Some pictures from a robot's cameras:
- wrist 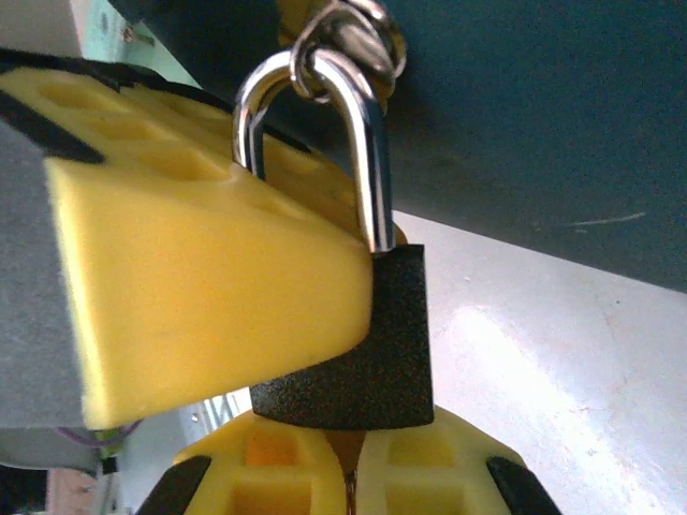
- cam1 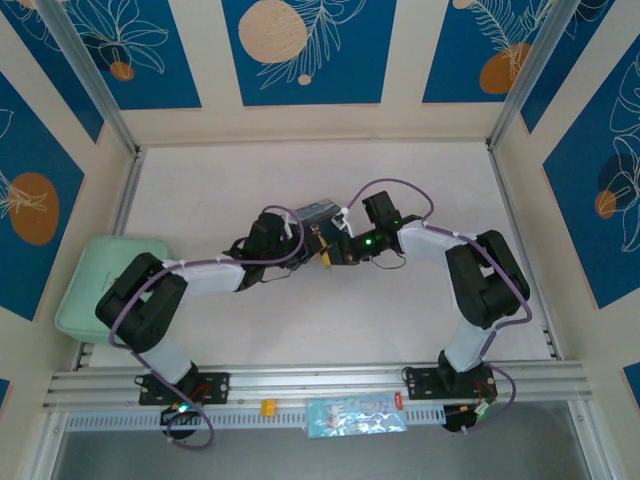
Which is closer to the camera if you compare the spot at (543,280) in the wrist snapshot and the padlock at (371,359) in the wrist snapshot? the padlock at (371,359) in the wrist snapshot
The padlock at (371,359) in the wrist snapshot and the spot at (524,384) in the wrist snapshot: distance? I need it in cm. 10.7 centimetres
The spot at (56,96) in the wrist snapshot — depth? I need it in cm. 6.2 centimetres
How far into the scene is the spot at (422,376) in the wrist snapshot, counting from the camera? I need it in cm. 6.4 centimetres
